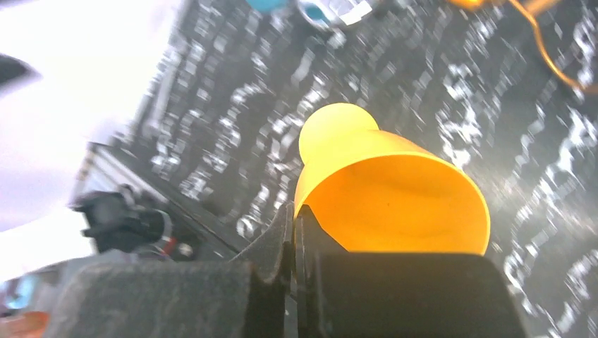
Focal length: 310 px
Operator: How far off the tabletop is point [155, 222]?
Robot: It's 1.5 inches up.
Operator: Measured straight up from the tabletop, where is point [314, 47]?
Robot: Its height is 0.0 inches.
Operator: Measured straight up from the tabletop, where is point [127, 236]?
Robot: Its height is 3.9 inches.
